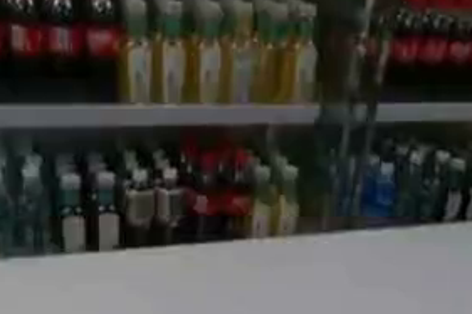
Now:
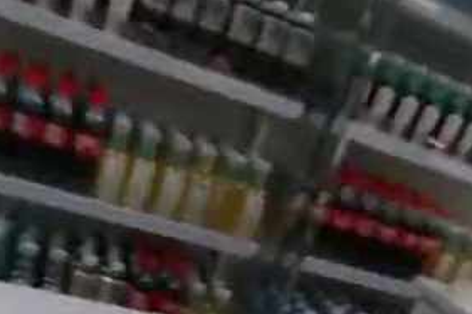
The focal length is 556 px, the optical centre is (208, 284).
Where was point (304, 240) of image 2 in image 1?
[374, 86]
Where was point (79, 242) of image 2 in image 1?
[122, 158]
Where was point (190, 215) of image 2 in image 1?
[237, 94]
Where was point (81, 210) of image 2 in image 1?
[116, 122]
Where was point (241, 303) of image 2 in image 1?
[312, 176]
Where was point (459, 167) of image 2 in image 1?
out of view
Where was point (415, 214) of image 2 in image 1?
out of view
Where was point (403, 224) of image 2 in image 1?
out of view
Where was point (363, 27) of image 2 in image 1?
out of view
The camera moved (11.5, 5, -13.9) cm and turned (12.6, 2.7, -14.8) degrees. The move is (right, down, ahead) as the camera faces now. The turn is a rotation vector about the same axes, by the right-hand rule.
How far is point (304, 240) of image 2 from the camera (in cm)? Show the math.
Match in image 1: (374, 86)
Lens distortion: small
With the camera's turn undone = (374, 86) rotated by (-12.6, -2.7, 14.8) degrees = (367, 258)
Parallax in x = 367 - 304 = 63 px
Pixels from centre = 367 - 208 = 159 px
Depth = (focal length * move right - pixels from centre * move ahead) / parallax = (556 * 11.5 - 159 * (-13.9)) / 63 = (6394 - (-2210.1)) / 63 = 8604.1 / 63 = 136.6 cm
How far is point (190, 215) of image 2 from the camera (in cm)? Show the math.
Match in image 1: (237, 94)
Lens distortion: small
With the camera's turn undone = (237, 94) rotated by (-12.6, -2.7, 14.8) degrees = (240, 232)
Parallax in x = 240 - 190 = 50 px
Pixels from centre = 240 - 208 = 32 px
Depth = (focal length * move right - pixels from centre * move ahead) / parallax = (556 * 11.5 - 32 * (-13.9)) / 50 = (6394 - (-444.8)) / 50 = 6838.8 / 50 = 136.8 cm
